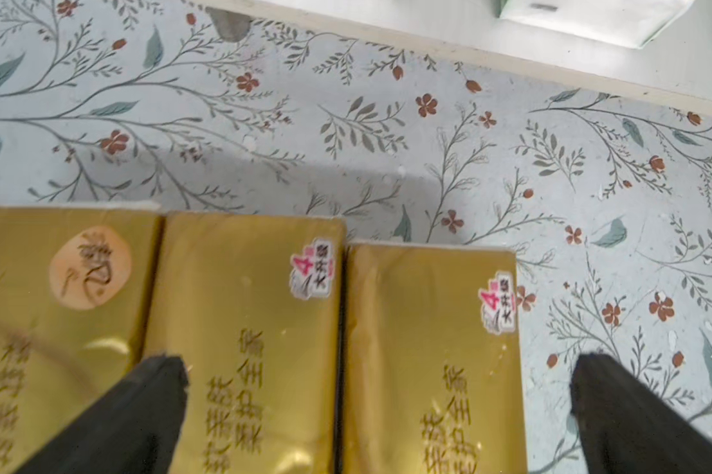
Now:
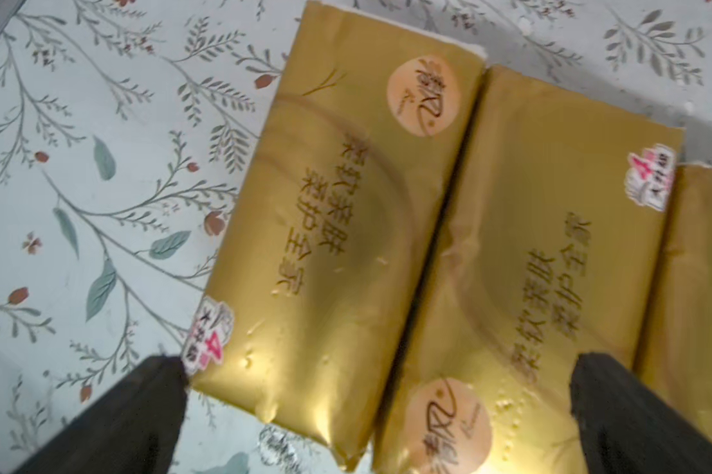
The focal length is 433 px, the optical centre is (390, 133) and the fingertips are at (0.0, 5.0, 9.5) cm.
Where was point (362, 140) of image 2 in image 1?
[25, 335]
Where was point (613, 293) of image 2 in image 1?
[294, 390]
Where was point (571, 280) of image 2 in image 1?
[250, 394]
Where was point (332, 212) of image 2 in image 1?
out of view
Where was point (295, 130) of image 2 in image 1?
out of view
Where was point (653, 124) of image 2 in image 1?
[312, 220]
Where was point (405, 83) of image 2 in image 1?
[67, 262]
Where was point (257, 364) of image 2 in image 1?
out of view
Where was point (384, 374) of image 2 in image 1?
out of view
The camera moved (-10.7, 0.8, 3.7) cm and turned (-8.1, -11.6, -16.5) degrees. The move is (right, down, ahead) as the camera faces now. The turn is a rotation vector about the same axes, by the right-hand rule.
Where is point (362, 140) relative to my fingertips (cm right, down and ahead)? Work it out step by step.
In image 1: (25, 335)
Lens distortion: small
Without the rotation = (25, 335) rotated by (8.1, 11.6, 16.5) degrees = (138, 164)
Disparity in x = 138 - 362 = -224 px
Pixels from centre = 138 - 390 = -252 px
Depth = (focal length * move right - pixels from centre * move ahead) / disparity = (433 * (-10.7) - (-252) * 3.7) / (-224) = (-4633.1 - (-932.4)) / (-224) = -3700.7 / (-224) = 16.5 cm
Right of the camera = (x - centre x) * depth / focal length = (362 - 390) * 16.5 / 433 = -1.1 cm
Down from the camera = (y - centre y) * depth / focal length = (140 - 133) * 16.5 / 433 = 0.3 cm
From the fingertips = (right, down, depth) - fingertips = (-1.1, 0.3, 16.5) - (0.0, 5.0, 9.5) = (-1.1, -4.7, 7.0) cm
Is that point where the fingertips would close? no
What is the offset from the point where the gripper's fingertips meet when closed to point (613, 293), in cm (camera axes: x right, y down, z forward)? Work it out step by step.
In image 1: (294, 390)
Lens distortion: small
Without the rotation = (294, 390) rotated by (8.1, 11.6, 16.5) degrees = (332, 285)
Disparity in x = 332 - 613 = -281 px
Pixels from centre = 332 - 390 = -58 px
Depth = (focal length * move right - pixels from centre * move ahead) / disparity = (433 * (-10.7) - (-58) * 3.7) / (-281) = (-4633.1 - (-214.6)) / (-281) = -4418.5 / (-281) = 15.7 cm
Right of the camera: about 8.1 cm
Down from the camera: about 5.5 cm
From the fingertips = (right, down, depth) - fingertips = (8.1, 5.5, 15.7) - (0.0, 5.0, 9.5) = (8.1, 0.5, 6.2) cm
Is that point where the fingertips would close? no
